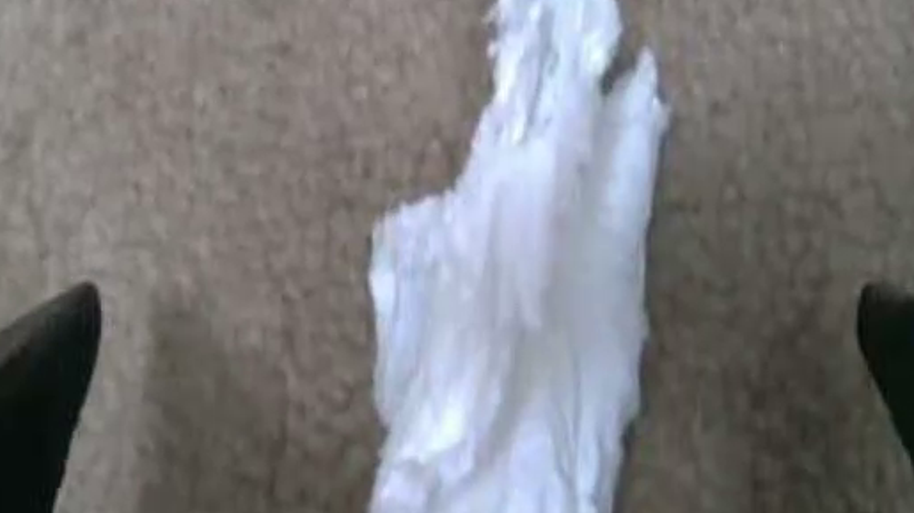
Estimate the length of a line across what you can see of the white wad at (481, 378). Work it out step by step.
Actual size ≈ 4.0 cm
Edge pixels: (374, 355), (638, 413)
Apparent size = √((638 - 374)² + (413 - 355)²) = 270 px
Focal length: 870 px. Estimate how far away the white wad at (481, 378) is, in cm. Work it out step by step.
Depth = focal length × actual size / apparent size = 870 × 4.0 / 270 = 12.9 cm
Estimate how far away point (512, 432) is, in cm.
12.6
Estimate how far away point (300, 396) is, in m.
0.137
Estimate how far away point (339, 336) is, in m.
0.137
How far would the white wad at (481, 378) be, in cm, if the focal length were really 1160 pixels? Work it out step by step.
Depth = focal length × actual size / apparent size = 1160 × 4.0 / 270 = 17.2 cm
